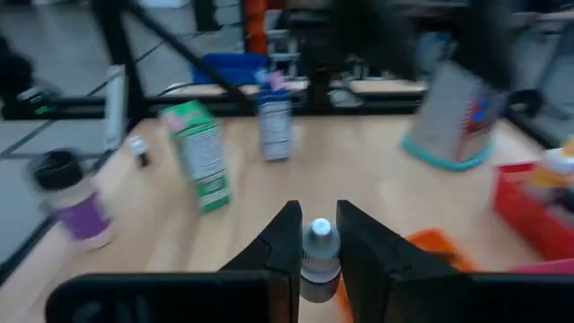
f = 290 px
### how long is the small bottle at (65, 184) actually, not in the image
roughly 11.5 cm

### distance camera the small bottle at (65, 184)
roughly 27.7 cm

